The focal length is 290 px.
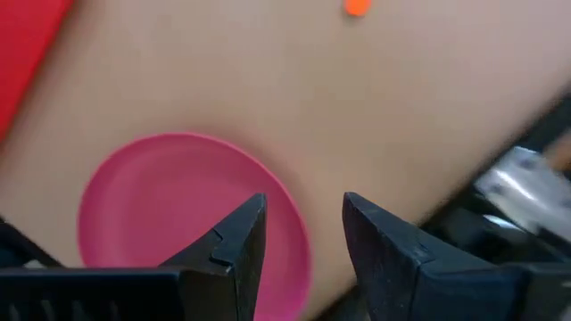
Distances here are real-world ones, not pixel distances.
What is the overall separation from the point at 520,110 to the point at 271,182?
0.768 feet

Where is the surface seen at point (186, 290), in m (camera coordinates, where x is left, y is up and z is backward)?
(0.012, -0.016, -0.035)

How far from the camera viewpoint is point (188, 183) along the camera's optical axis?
1.041ft

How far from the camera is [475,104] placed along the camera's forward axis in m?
0.258

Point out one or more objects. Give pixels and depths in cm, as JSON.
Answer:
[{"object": "plate", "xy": [178, 214], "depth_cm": 32.9}]

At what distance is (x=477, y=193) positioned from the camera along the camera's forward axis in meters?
0.256

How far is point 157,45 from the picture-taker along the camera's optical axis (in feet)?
0.949

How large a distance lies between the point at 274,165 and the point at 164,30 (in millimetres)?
172

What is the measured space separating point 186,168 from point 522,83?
0.326 m

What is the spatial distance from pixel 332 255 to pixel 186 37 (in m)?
0.271

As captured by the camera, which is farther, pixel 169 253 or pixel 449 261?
pixel 169 253

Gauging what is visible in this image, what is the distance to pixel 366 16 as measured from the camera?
25.5 cm

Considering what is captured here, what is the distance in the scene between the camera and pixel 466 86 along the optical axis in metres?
0.256

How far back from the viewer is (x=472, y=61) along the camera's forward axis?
0.251 meters

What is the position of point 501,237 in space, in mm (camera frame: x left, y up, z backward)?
(-159, -56, -211)

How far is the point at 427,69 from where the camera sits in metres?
0.258

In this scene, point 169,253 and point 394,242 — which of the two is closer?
point 394,242

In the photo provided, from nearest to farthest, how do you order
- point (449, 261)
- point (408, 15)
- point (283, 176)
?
1. point (449, 261)
2. point (408, 15)
3. point (283, 176)
